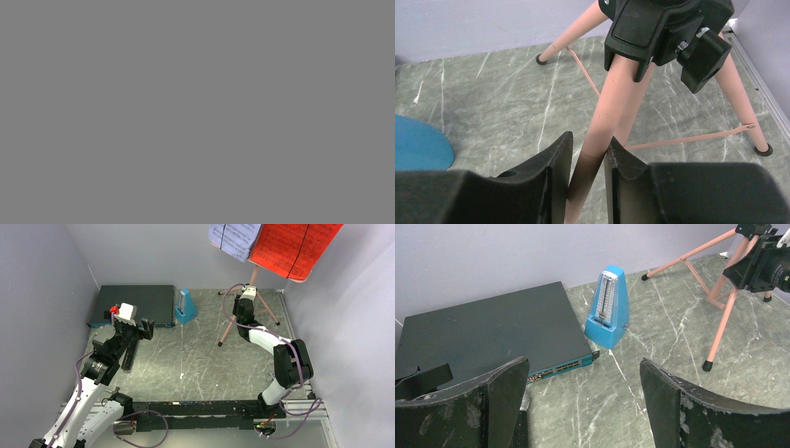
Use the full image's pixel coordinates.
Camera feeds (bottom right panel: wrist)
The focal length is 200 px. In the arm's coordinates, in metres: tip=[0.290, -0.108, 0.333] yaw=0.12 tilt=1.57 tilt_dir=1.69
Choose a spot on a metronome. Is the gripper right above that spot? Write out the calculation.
Metronome: pixel (609, 302)
Spot straight below the gripper: (588, 447)
Gap right in the image ≈ 0.043 m
Gap up in the image ≈ 0.267 m
Image right, in the arm's axes = (cos(yaw), sin(yaw)) = (cos(0.12), sin(0.12)) = (0.993, 0.120)
Image up, in the arm's axes = (-sin(yaw), cos(yaw)) = (-0.120, 0.993)
Move = gap right * image right + gap up * image up = 0.043 * (0.993, 0.120) + 0.267 * (-0.120, 0.993) = (0.011, 0.270) m
New position = tip + move = (0.290, -0.108) + (0.011, 0.270) = (0.301, 0.162) m
Length of the move = sqrt(0.011^2 + 0.270^2) = 0.270 m
Lined up (within 0.02 m)? 0.270 >= 0.02, so no
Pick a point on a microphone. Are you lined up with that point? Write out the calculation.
Microphone: pixel (523, 420)
Spot straight below the gripper: (588, 447)
Gap right in the image ≈ -0.131 m
Gap up in the image ≈ 0.042 m
Image right, in the arm's axes = (cos(yaw), sin(yaw)) = (cos(0.12), sin(0.12)) = (0.993, 0.120)
Image up, in the arm's axes = (-sin(yaw), cos(yaw)) = (-0.120, 0.993)
Move = gap right * image right + gap up * image up = -0.131 * (0.993, 0.120) + 0.042 * (-0.120, 0.993) = (-0.135, 0.026) m
New position = tip + move = (0.290, -0.108) + (-0.135, 0.026) = (0.155, -0.082) m
Length of the move = sqrt((-0.135)^2 + 0.026^2) = 0.137 m
Lined up (within 0.02 m)? 0.137 >= 0.02, so no
